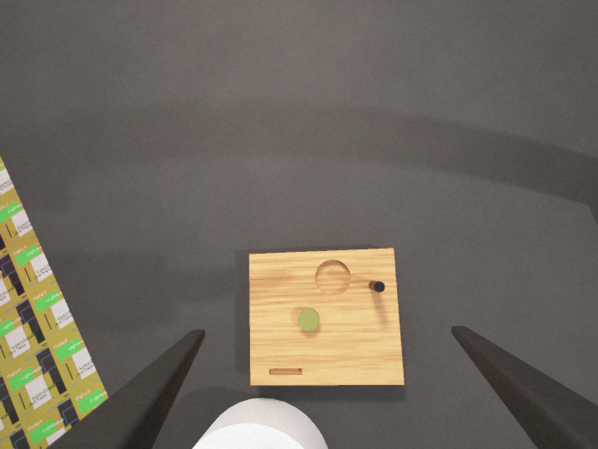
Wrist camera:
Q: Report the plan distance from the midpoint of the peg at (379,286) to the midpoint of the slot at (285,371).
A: ~9.5cm
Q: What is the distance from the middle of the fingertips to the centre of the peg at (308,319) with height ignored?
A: ~1.9cm
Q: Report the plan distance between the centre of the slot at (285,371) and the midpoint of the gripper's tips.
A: ~6.0cm
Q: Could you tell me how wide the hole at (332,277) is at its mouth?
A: ~2.8cm
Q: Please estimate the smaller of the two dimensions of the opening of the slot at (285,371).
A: ~0.5cm
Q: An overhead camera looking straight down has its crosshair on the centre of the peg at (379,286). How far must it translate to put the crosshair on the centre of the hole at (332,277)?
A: ~3.2cm
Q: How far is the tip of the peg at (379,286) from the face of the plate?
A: ~3.5cm
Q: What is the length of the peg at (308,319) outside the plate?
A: ~0.8cm
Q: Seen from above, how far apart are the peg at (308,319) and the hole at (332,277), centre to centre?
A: ~3.7cm
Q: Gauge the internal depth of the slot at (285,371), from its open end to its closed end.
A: ~0.4cm
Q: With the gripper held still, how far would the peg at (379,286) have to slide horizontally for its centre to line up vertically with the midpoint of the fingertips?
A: ~3.8cm
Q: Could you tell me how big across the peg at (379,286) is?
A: ~0.7cm
